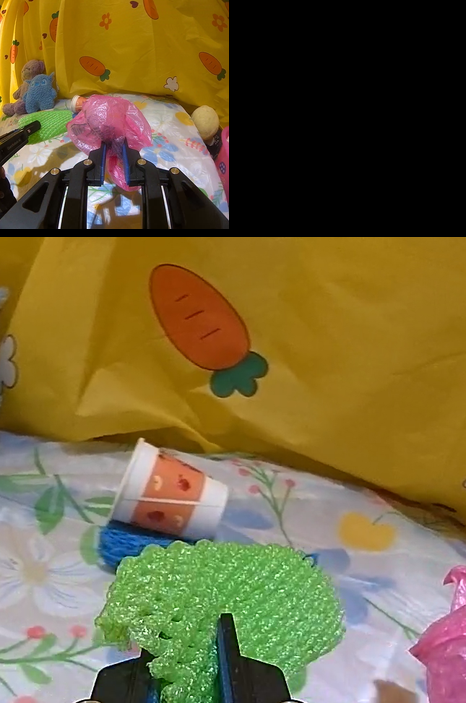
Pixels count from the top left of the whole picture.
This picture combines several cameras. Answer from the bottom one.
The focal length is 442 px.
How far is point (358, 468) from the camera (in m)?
0.46
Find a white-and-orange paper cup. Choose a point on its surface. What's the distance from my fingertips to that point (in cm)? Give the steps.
Where the fingertips would meet: pixel (189, 636), depth: about 13.1 cm
White-and-orange paper cup: pixel (171, 499), depth: about 33.5 cm
Ahead = object depth - fingertip depth = 33.5 - 13.1 = 20.4 cm
Right of the fingertips: about -1.4 cm
Down from the fingertips: about -5.2 cm
Distance = sqrt(ahead^2 + right^2 + down^2) = sqrt(20.4^2 + (-1.4)^2 + (-5.2)^2) = 21.1 cm
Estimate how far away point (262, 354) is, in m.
0.45
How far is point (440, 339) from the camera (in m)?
0.34
